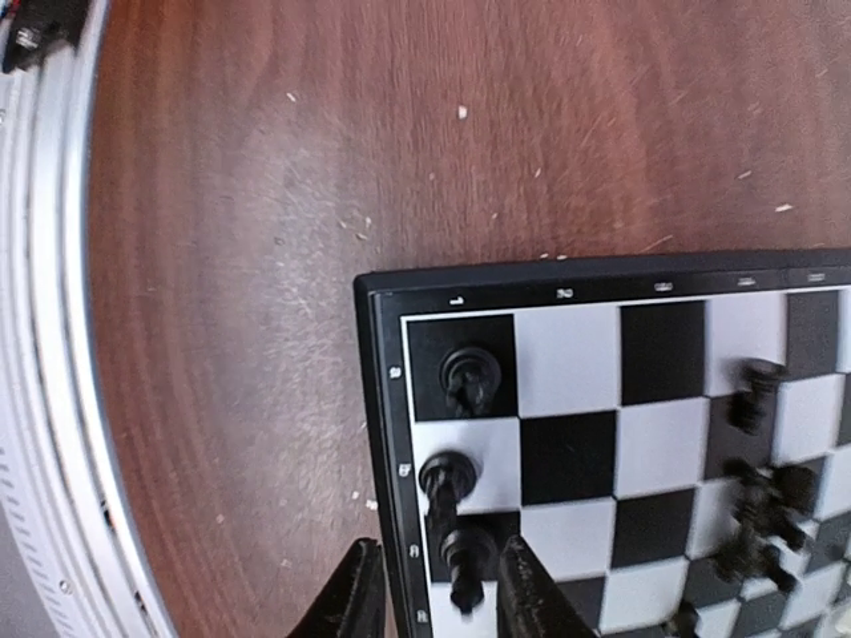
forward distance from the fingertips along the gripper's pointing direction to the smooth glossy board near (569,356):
2.0 inches
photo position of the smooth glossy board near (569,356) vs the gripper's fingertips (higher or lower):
higher
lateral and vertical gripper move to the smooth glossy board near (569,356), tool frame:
right by 1.5 inches / up by 1.0 inches
